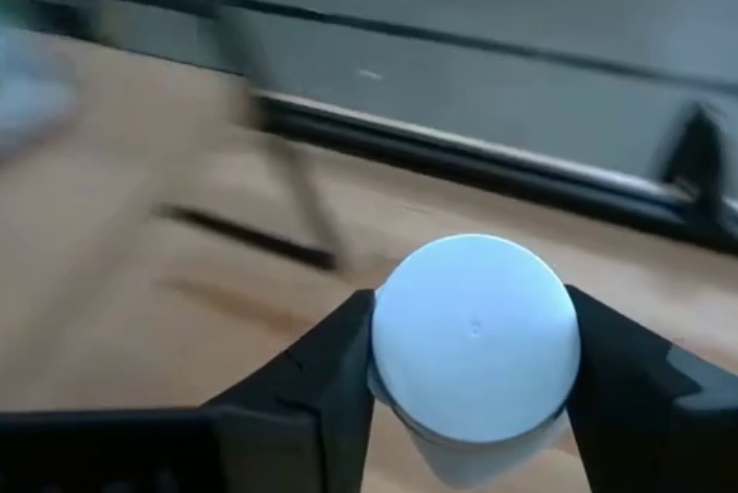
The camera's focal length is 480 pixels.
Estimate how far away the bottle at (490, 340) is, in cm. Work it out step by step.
True size ≈ 3.9 cm
Edges: (395, 412), (563, 286)
Size in the image = sqrt((563 - 395)^2 + (412 - 286)^2) = 210 px
Distance = focal length * true size / size in the image = 480 * 3.9 / 210 = 8.9 cm
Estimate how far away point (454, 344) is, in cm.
8.7
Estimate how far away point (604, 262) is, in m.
0.296
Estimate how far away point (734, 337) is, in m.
0.261
